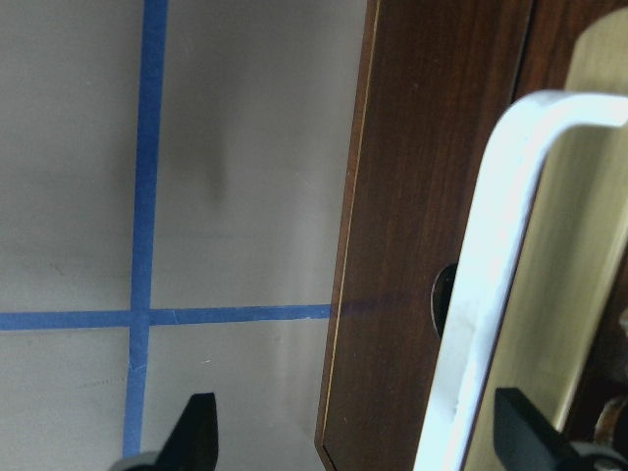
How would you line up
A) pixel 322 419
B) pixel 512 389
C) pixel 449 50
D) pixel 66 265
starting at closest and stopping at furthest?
pixel 512 389 → pixel 449 50 → pixel 66 265 → pixel 322 419

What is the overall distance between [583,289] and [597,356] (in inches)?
0.79

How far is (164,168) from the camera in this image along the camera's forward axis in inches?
9.41

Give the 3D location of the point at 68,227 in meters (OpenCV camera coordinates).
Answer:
(-0.129, -0.005, 0.232)

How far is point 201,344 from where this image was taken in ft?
0.928

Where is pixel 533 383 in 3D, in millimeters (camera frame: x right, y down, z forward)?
(69, 48, 149)

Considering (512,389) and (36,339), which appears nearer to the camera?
(512,389)

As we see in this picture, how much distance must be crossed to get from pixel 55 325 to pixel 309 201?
15.5 centimetres

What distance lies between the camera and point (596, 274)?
0.131 metres

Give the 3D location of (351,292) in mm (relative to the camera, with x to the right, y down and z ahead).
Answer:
(18, 36, 289)

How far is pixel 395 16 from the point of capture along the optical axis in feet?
0.789

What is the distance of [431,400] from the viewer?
176 millimetres

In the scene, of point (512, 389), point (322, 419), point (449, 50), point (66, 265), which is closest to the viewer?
point (512, 389)

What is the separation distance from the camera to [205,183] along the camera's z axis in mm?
250

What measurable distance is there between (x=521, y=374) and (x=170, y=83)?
20.0cm

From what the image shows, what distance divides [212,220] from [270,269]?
0.159ft

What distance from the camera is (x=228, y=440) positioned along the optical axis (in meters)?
0.319

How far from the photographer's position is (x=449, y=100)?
8.03 inches

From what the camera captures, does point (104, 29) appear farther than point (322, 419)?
No

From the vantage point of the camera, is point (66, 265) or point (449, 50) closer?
point (449, 50)

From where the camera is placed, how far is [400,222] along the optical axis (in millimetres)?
242

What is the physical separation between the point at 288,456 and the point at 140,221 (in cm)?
21.5

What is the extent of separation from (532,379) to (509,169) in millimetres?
69
